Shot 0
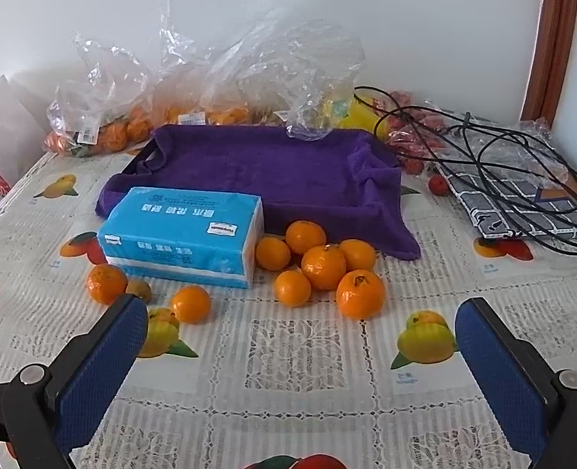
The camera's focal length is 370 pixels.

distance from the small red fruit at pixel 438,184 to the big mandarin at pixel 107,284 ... 16.2 inches
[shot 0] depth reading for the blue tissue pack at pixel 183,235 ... 12.8 inches
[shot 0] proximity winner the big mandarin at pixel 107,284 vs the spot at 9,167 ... the big mandarin at pixel 107,284
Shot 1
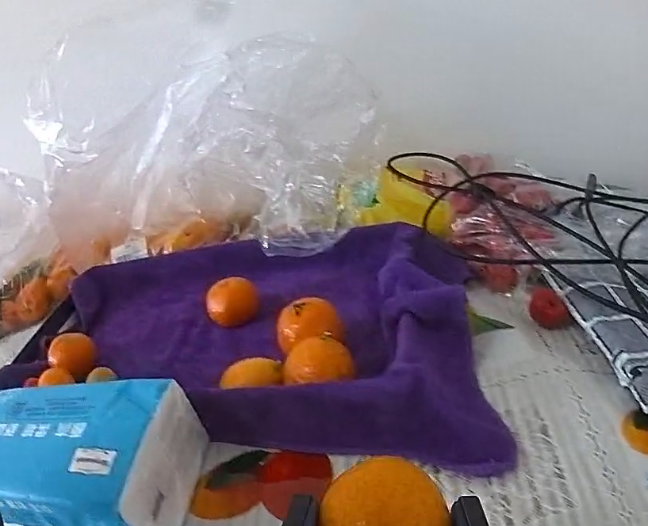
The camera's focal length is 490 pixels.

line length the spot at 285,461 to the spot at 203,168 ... 11.0 inches
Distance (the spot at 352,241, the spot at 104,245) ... 10.5 inches
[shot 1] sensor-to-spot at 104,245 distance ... 19.3 inches
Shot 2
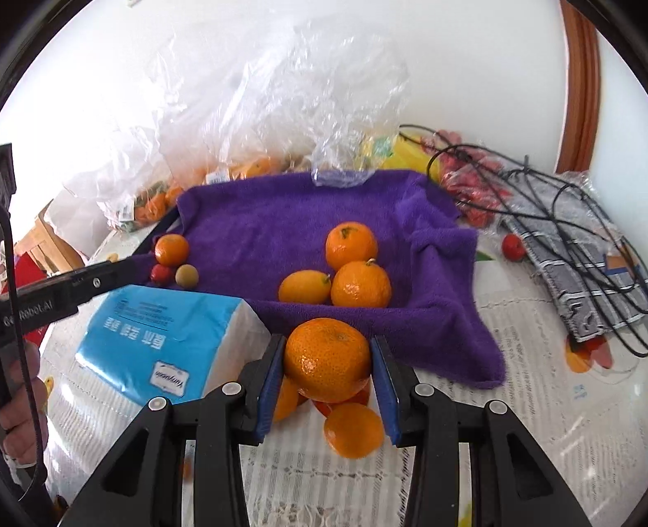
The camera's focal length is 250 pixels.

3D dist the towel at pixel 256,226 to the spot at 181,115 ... 6.4 inches
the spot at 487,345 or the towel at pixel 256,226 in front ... the spot at 487,345
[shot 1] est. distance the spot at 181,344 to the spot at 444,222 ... 9.6 inches
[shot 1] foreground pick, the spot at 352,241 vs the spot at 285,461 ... the spot at 285,461
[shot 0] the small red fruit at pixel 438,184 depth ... 18.0 inches
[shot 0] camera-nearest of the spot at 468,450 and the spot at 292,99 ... the spot at 468,450
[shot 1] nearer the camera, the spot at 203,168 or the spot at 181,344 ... the spot at 181,344
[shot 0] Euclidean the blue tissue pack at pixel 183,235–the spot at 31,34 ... 26.2 inches
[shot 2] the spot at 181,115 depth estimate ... 8.3 inches
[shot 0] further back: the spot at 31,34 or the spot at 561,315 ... the spot at 31,34
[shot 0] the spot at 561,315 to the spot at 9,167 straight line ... 36.7 inches
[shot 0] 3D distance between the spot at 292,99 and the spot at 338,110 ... 2.8 inches
